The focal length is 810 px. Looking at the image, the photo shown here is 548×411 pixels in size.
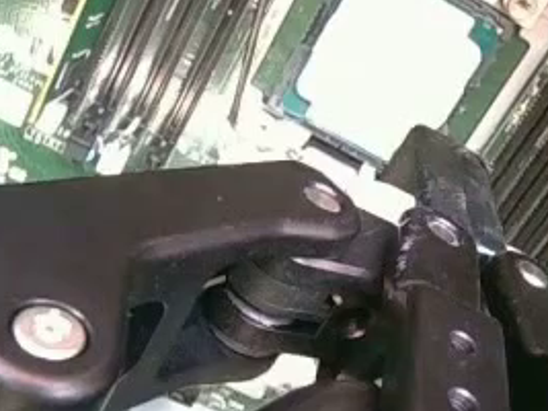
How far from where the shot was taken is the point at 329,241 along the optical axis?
10.7 centimetres

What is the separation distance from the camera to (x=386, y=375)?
86 millimetres

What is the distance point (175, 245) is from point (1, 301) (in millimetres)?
23

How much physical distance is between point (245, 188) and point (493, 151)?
0.520 feet

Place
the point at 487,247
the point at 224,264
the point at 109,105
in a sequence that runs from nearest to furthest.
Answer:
the point at 224,264
the point at 487,247
the point at 109,105

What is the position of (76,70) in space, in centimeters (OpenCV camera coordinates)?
(-5.5, -3.8, 23.9)

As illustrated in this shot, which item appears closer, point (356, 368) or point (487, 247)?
point (356, 368)

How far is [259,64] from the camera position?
0.244 metres

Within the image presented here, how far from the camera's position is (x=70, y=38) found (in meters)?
0.218

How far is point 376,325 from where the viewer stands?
0.329 ft

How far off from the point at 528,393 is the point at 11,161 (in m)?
0.208

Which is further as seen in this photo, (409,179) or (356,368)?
(409,179)

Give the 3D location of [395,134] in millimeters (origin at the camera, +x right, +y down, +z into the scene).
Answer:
(37, -21, 242)

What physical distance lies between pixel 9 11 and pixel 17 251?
0.188m

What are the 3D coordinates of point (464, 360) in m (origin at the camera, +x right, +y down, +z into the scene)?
(0.021, 0.017, 0.087)

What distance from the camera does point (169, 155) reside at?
0.258 metres

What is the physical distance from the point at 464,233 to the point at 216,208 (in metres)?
0.049

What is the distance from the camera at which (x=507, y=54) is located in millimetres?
235

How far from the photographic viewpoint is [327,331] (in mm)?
113

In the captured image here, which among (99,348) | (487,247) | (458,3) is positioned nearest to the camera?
(99,348)

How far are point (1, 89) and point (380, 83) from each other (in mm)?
116

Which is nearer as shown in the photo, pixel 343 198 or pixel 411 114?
pixel 343 198

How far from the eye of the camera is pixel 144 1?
0.238 m
